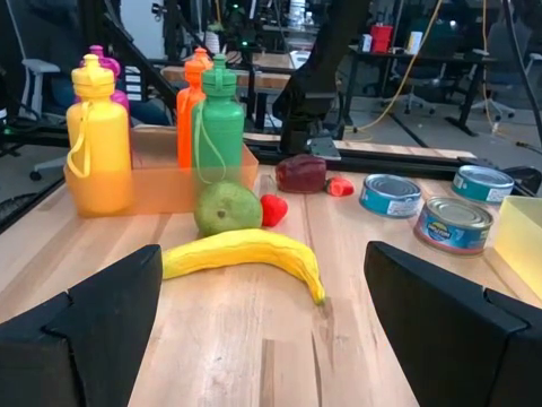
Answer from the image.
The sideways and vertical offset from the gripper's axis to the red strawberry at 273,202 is 3.6 centimeters to the right and 11.8 centimeters down.
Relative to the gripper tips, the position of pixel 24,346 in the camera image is lower.
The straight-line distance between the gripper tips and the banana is 28.6 centimeters.
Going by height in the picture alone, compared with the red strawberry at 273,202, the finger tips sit lower.
